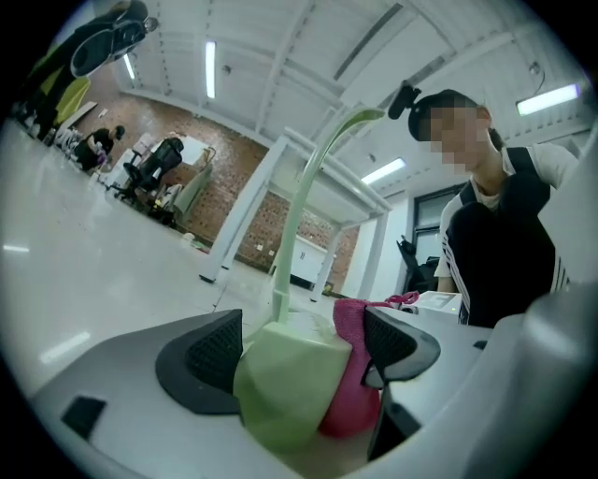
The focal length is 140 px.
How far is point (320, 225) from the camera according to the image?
126.51 inches

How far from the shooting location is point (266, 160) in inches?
21.62

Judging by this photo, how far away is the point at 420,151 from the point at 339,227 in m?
2.521

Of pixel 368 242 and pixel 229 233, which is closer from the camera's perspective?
pixel 229 233

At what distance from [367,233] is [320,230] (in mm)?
1231

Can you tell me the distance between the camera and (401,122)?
166.7cm

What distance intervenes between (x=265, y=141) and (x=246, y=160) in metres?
0.706

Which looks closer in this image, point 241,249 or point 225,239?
point 225,239

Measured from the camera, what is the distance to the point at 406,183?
8.836 feet

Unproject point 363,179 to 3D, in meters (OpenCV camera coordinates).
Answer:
(1.258, -1.273, 2.754)

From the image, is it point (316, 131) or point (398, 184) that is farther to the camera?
point (398, 184)

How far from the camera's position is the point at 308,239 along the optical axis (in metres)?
3.048

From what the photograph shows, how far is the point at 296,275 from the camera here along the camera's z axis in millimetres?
2382

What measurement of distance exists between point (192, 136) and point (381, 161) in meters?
4.072

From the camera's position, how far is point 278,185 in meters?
1.069

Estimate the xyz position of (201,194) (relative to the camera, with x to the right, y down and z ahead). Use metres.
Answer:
(-1.910, -0.825, 2.203)

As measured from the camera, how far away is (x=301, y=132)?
2.657 metres

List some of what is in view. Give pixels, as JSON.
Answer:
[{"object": "cloth", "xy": [360, 374]}, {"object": "handle", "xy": [292, 216]}, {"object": "holder", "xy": [290, 384]}]
